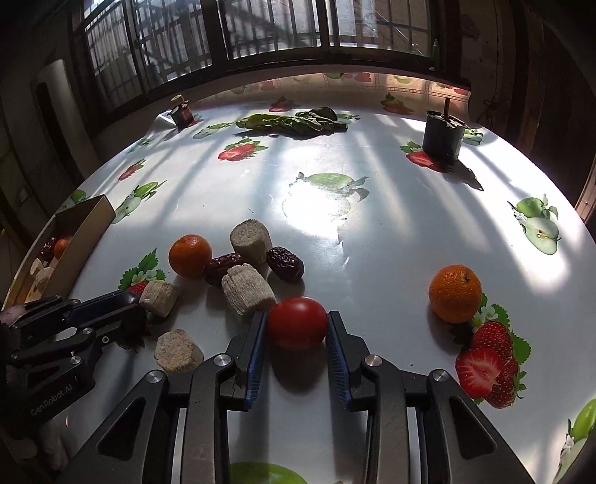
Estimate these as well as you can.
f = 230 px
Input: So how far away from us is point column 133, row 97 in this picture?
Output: About 1075 millimetres.
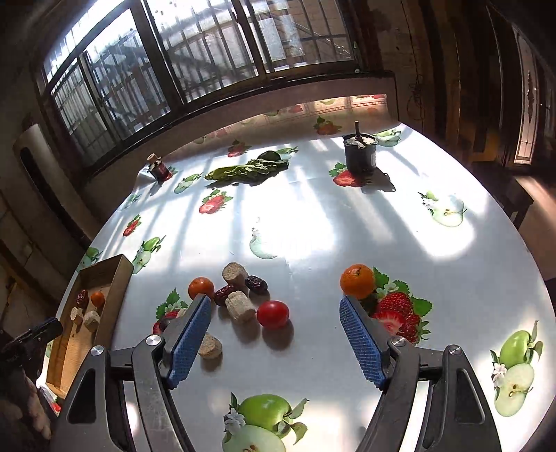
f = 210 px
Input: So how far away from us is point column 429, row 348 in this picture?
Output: About 135 millimetres.
